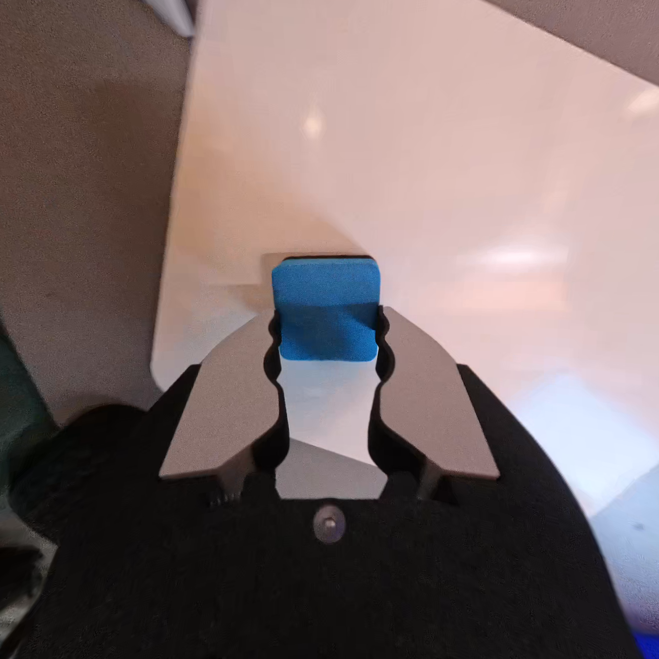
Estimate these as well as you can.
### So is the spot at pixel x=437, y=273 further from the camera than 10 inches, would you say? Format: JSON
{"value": false}

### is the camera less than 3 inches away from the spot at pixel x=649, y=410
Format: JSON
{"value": false}

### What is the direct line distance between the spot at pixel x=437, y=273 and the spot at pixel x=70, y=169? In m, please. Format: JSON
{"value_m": 0.193}

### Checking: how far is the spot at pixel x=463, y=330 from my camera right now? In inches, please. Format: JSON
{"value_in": 6.1}

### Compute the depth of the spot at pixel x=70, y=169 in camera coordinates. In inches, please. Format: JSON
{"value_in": 5.5}

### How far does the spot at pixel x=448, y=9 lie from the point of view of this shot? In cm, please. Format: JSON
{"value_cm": 10.5}

